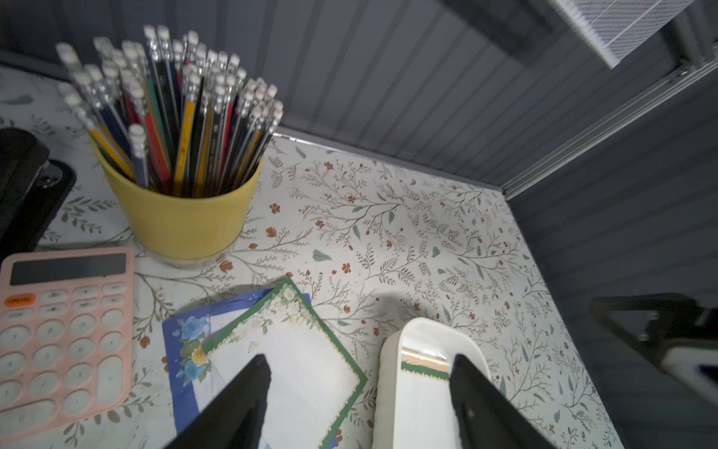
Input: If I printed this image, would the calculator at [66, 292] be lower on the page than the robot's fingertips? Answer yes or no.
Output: No
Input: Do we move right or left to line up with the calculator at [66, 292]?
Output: Left
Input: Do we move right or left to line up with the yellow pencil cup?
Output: Left
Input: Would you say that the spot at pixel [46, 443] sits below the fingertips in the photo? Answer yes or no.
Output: Yes
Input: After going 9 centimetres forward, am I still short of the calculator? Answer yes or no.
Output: Yes
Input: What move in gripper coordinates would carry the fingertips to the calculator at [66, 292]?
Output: Left: 26.6 centimetres, then down: 6.6 centimetres, then forward: 11.5 centimetres
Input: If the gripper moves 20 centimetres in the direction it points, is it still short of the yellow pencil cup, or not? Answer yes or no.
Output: No
